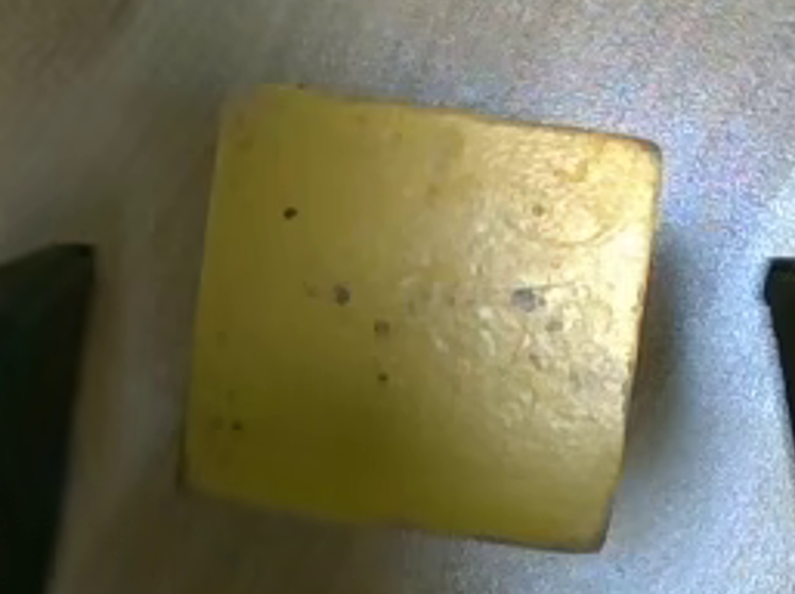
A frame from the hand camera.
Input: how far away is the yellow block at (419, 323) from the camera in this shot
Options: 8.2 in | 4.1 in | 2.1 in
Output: 4.1 in
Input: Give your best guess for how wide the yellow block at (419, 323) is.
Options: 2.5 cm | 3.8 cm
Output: 3.8 cm
